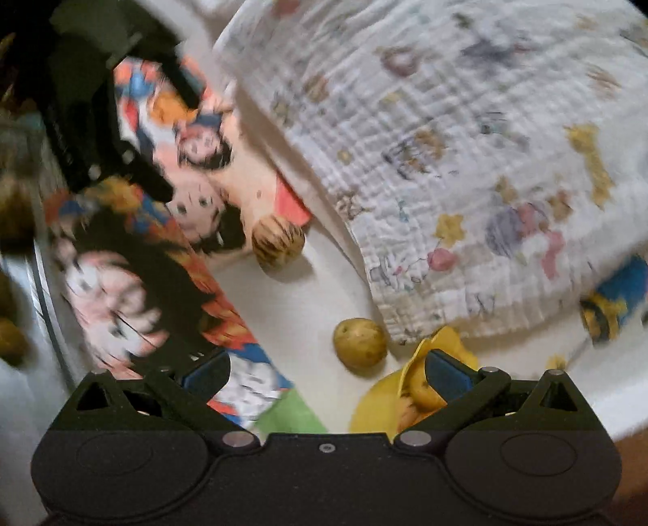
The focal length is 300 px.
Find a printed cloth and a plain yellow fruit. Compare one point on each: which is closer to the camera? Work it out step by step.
Printed cloth: pixel (476, 139), depth ≈ 21.5 cm
Plain yellow fruit: pixel (359, 338), depth ≈ 28.9 cm
Depths: 21.5 < 28.9
Answer: printed cloth
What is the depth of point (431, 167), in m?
0.25
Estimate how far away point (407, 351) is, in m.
0.35
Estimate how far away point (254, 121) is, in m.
0.34
